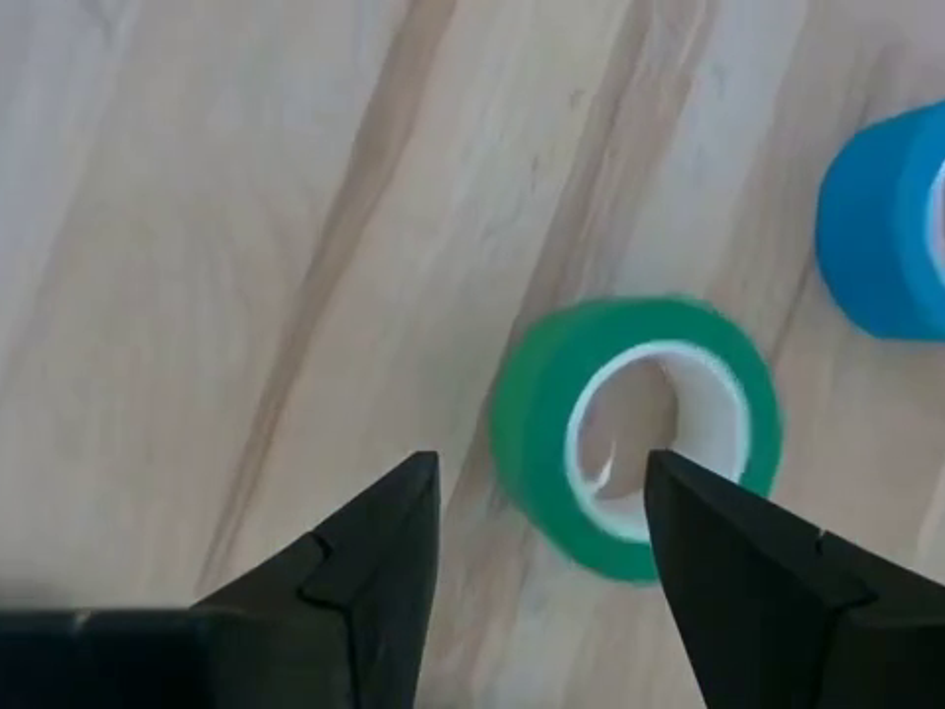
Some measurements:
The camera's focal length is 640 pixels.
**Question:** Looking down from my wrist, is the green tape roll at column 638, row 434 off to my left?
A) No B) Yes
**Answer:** A) No

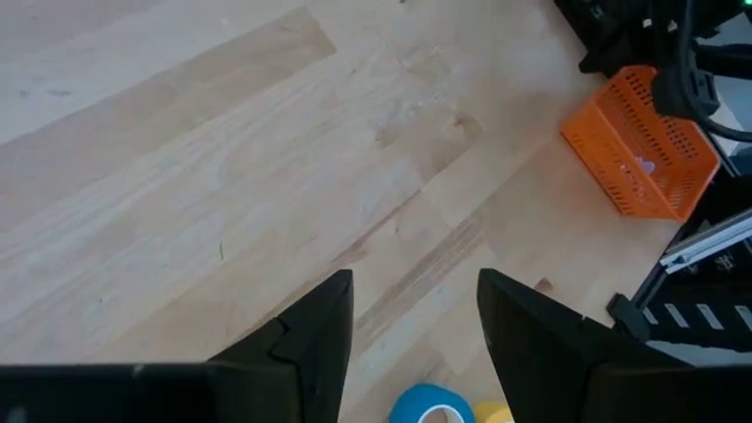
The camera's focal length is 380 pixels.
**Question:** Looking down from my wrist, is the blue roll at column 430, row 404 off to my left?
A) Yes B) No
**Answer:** B) No

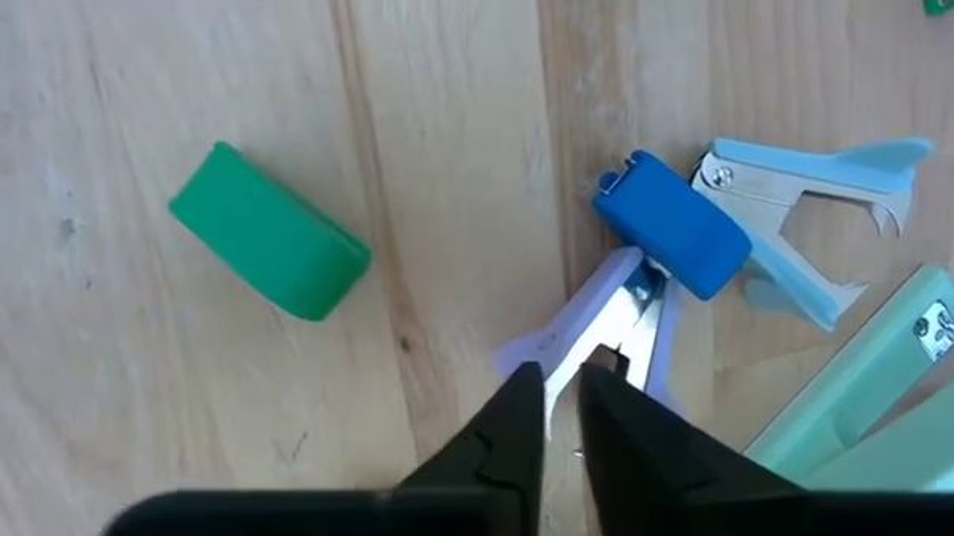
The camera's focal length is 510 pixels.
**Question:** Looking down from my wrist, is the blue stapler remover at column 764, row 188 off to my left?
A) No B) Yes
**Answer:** A) No

